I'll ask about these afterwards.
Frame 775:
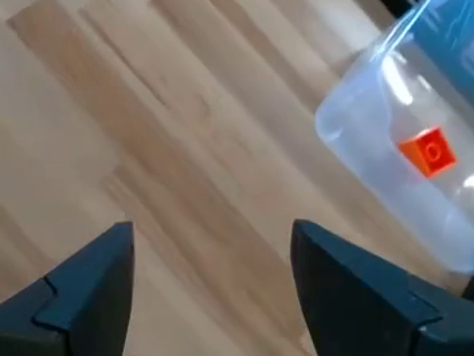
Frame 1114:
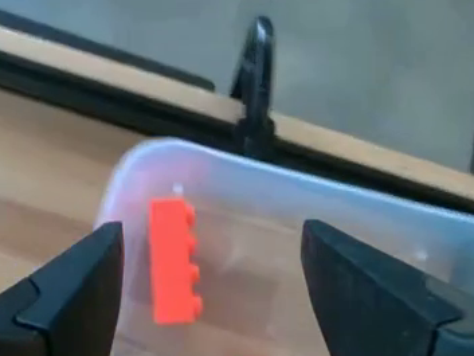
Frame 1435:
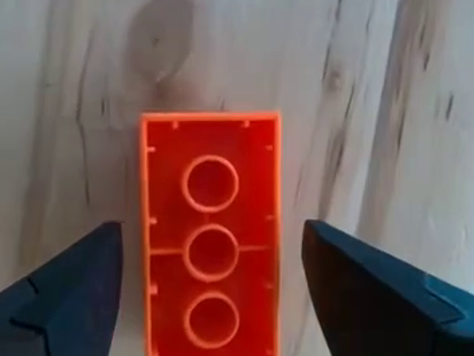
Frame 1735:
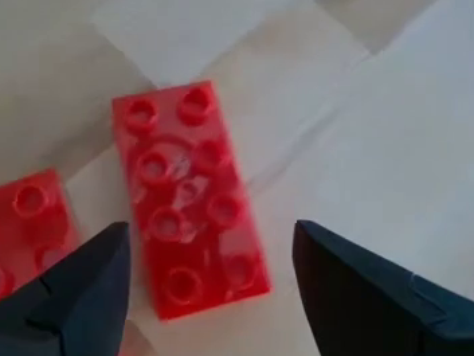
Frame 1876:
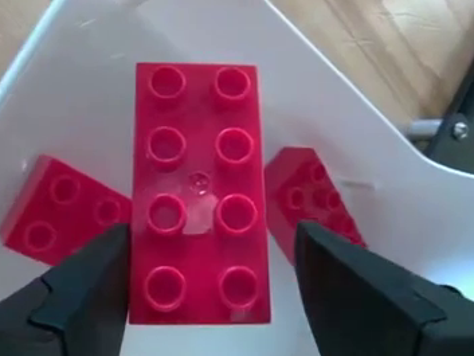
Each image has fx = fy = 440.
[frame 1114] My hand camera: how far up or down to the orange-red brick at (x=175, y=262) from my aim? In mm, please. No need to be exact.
Moving 73mm down aligns it.
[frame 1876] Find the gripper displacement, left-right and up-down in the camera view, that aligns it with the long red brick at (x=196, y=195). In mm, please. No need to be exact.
Approximately 6mm to the left and 13mm up.
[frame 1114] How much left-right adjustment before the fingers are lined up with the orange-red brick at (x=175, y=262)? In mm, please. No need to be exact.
11mm to the left or so.
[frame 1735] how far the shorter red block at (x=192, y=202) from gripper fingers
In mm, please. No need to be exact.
15mm from the fingertips.
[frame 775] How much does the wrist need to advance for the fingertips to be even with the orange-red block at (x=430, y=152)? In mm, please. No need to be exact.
The orange-red block at (x=430, y=152) is 224mm ahead.
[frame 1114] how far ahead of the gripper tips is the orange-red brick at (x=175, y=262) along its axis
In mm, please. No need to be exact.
101mm more.
